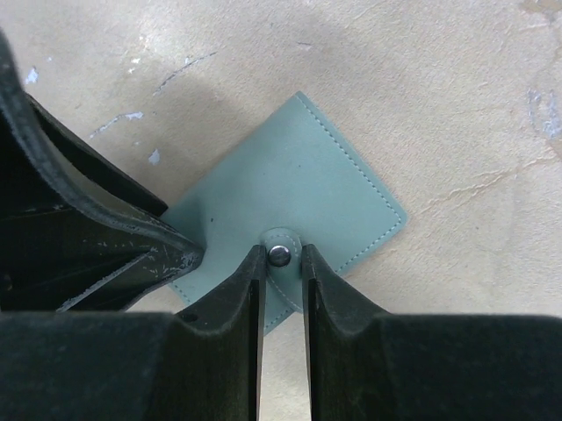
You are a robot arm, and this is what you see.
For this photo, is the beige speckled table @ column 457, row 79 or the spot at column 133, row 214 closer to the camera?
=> spot at column 133, row 214
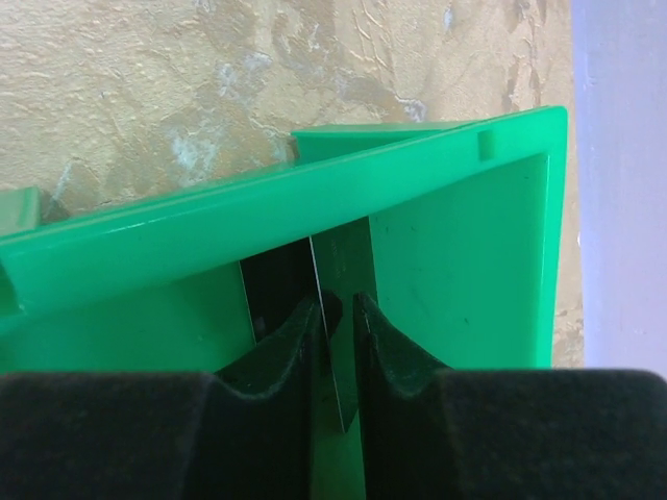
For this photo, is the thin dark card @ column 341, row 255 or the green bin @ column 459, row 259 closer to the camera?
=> green bin
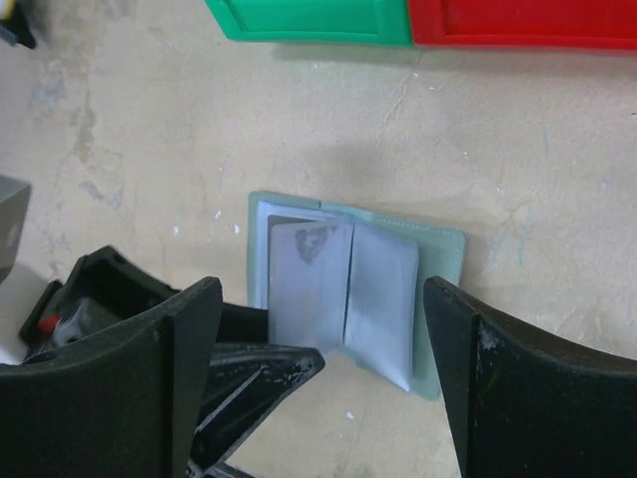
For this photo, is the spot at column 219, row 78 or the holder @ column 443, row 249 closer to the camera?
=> holder @ column 443, row 249
